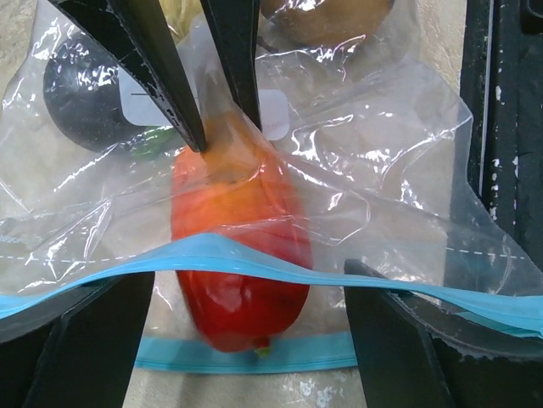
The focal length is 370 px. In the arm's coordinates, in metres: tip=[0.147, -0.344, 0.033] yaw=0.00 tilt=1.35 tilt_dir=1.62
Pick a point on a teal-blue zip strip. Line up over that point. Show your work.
Teal-blue zip strip: pixel (541, 314)
Where the gripper would land: (247, 266)
Gap right in the image ≈ 0.099 m
Gap up in the image ≈ -0.025 m
Image right, in the arm's axes = (cos(yaw), sin(yaw)) = (cos(0.00), sin(0.00)) = (1.000, 0.000)
Image up, in the arm's axes = (-sin(yaw), cos(yaw)) = (0.000, 1.000)
Move = gap right × image right + gap up × image up = 0.099 × (1.000, 0.000) + (-0.025) × (0.000, 1.000) = (0.099, -0.025) m
Goal = tip + move = (0.147, -0.344) + (0.099, -0.025) = (0.246, -0.369) m
Length of the move = √(0.099² + (-0.025)²) = 0.102 m
Lined up to begin with (within 0.02 m)? 0.102 ≥ 0.02, so no
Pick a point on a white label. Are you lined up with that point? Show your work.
White label: pixel (142, 112)
Where the gripper would land: (247, 266)
Gap right in the image ≈ -0.052 m
Gap up in the image ≈ 0.078 m
Image right, in the arm's axes = (cos(yaw), sin(yaw)) = (cos(0.00), sin(0.00)) = (1.000, 0.000)
Image up, in the arm's axes = (-sin(yaw), cos(yaw)) = (0.000, 1.000)
Move = gap right × image right + gap up × image up = -0.052 × (1.000, 0.000) + 0.078 × (0.000, 1.000) = (-0.052, 0.078) m
Goal = tip + move = (0.147, -0.344) + (-0.052, 0.078) = (0.095, -0.266) m
Length of the move = √((-0.052)² + 0.078²) = 0.094 m
Lined up (within 0.02 m)? 0.094 ≥ 0.02, so no
